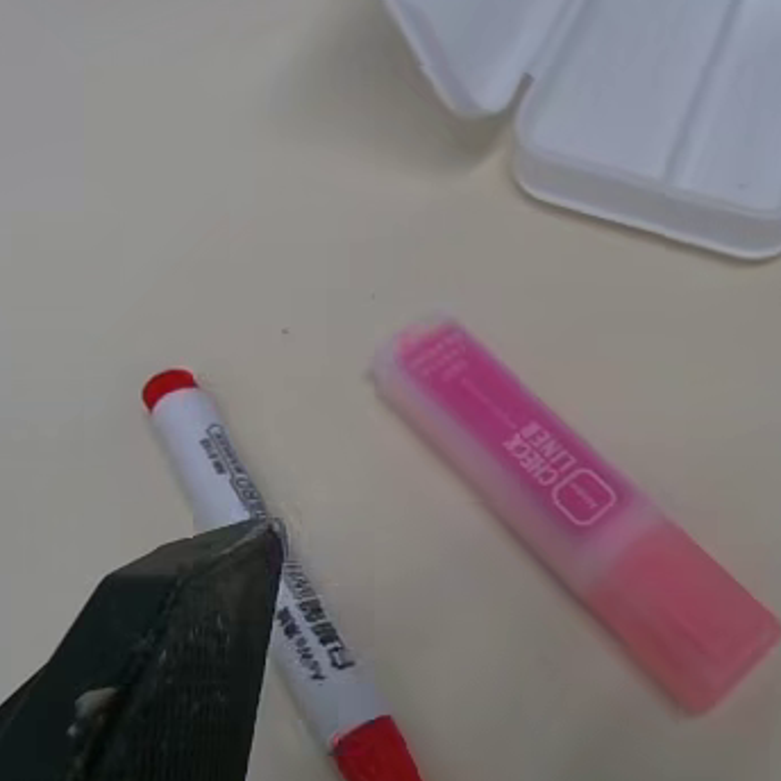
> Guess the length of the pink highlighter. Use centimetres. A rough figure will do. Reply in plain English.
About 11 cm, I think.
> When you look at this picture and think about how far things are from the camera, which would you say is nearer, the lid located at (684, 46) or the red marker? Reply in plain English.
The nearer one is the red marker.
> From the camera, how far is the pink highlighter, in centimetres? A rough figure will do. Reply in plain English.
The depth is 18 cm.
> Is the breadth of the pink highlighter smaller than 4 cm?
Yes
